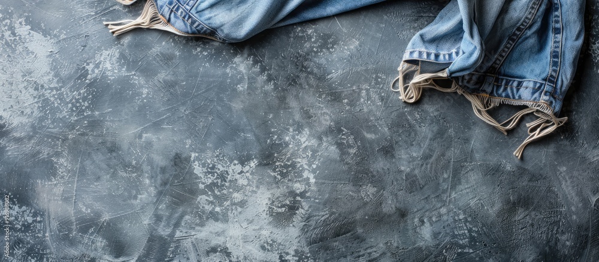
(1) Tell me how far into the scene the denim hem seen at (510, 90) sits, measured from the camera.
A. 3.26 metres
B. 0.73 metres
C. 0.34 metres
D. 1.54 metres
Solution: B.
